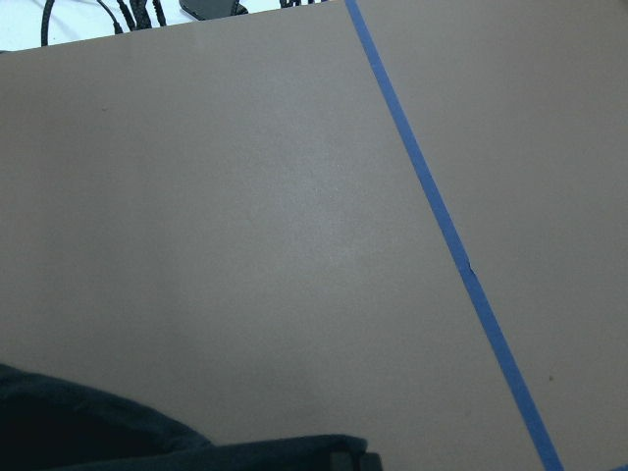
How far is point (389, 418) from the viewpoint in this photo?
25.1 cm

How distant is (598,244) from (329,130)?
0.201m

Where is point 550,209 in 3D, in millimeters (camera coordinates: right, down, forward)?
(163, -17, 314)

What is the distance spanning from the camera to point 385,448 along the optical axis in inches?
9.61

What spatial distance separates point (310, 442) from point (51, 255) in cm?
21.3

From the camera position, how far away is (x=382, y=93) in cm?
35.7

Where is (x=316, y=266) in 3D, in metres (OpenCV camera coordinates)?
(0.001, 0.021, 0.290)

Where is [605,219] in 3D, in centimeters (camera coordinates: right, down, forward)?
(20.1, -1.0, 31.3)

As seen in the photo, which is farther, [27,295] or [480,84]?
[480,84]

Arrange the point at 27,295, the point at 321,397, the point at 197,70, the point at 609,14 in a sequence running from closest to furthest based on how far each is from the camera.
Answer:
the point at 321,397
the point at 27,295
the point at 197,70
the point at 609,14

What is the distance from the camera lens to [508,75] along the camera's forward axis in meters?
0.370

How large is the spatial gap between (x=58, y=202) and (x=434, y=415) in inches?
10.74

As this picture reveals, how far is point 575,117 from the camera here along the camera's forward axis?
352 millimetres

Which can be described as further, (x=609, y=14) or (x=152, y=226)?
(x=609, y=14)

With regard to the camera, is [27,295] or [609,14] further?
[609,14]

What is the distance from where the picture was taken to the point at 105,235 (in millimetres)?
295

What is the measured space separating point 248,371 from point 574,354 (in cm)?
19.3

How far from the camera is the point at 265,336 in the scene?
0.883 feet

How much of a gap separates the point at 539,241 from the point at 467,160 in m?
0.076

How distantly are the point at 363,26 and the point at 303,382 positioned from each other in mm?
298

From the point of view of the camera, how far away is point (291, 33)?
0.383m

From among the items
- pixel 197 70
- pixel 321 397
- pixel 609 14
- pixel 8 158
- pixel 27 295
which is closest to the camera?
pixel 321 397

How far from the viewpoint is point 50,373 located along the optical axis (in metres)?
0.255
